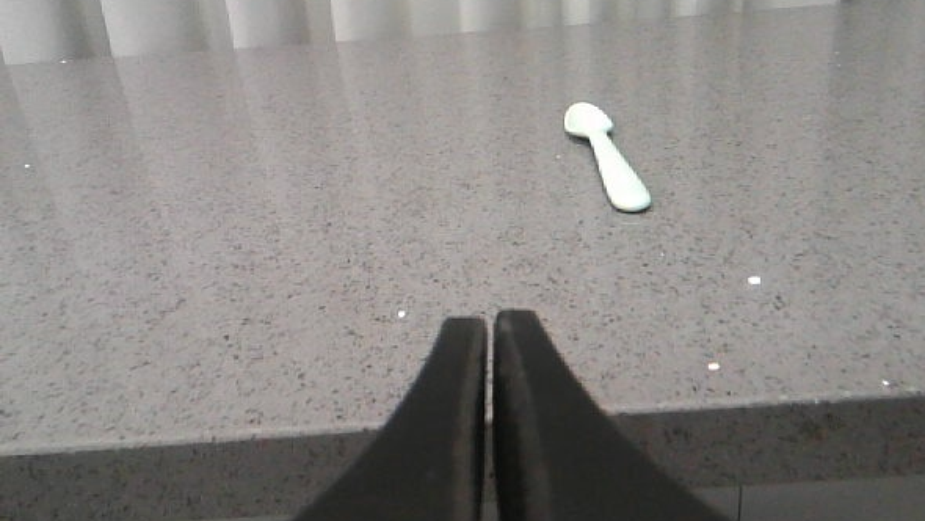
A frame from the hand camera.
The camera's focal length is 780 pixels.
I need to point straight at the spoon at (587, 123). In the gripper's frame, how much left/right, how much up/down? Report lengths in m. The alignment correction needed for the spoon at (587, 123) in the gripper's own frame is 0.08 metres to the right and 0.10 metres down.
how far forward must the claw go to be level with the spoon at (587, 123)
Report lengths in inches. That'd be 16 inches.
